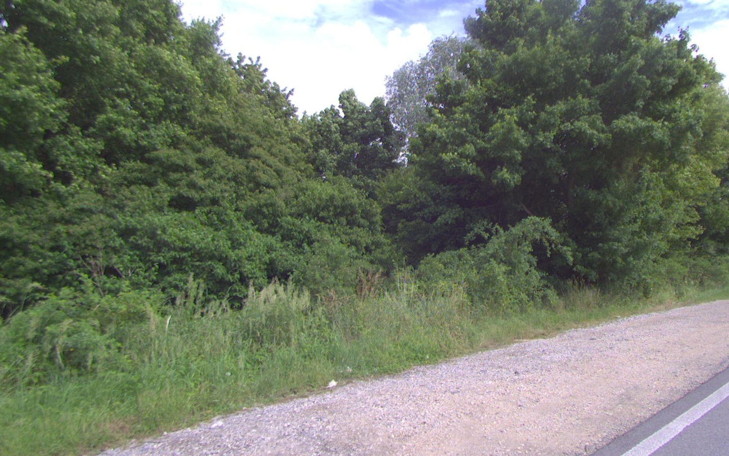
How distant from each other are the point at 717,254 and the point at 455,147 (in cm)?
1602

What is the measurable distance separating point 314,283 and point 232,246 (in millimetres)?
1787

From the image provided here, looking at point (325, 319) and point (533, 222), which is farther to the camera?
point (533, 222)

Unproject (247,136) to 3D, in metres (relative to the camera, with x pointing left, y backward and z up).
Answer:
(2.95, -12.47, 2.21)

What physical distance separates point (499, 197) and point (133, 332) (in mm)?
12602

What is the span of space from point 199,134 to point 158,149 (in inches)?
94.4

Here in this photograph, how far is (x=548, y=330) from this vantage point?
31.3ft

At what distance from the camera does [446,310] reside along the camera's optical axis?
9229 mm

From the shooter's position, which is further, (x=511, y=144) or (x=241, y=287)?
(x=511, y=144)

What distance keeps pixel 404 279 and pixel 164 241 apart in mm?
5469

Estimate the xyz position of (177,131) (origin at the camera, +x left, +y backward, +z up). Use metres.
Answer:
(4.55, -12.10, 2.26)

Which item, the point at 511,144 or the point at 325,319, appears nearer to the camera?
the point at 325,319

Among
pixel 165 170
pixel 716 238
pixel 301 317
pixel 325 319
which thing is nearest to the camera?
pixel 301 317

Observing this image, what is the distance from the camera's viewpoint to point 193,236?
29.2 feet

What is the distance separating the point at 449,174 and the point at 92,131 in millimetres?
9516

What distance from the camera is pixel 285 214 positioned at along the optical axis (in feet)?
36.5

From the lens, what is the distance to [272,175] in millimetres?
11439

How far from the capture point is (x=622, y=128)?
11728 millimetres

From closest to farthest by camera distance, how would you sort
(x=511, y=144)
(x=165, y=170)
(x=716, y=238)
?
(x=165, y=170)
(x=511, y=144)
(x=716, y=238)

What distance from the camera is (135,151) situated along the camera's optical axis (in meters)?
12.4

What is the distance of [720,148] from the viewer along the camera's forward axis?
61.5 ft

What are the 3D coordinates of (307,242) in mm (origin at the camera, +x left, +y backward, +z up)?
(1256, -10768, -302)

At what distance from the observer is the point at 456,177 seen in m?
15.8
